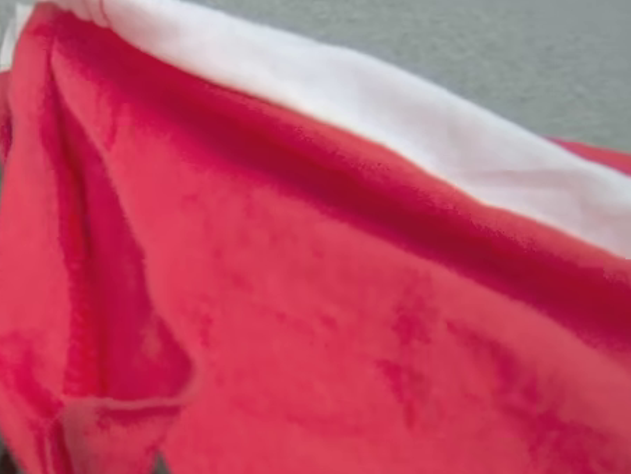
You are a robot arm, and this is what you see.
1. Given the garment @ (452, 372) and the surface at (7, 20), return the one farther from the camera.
The surface at (7, 20).
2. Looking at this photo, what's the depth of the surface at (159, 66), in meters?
0.150 meters.
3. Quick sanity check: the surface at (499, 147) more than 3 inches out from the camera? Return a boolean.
True
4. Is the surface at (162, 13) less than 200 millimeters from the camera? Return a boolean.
True
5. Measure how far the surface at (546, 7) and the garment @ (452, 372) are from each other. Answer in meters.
0.204 meters.
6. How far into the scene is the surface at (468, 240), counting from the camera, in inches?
6.2 inches.
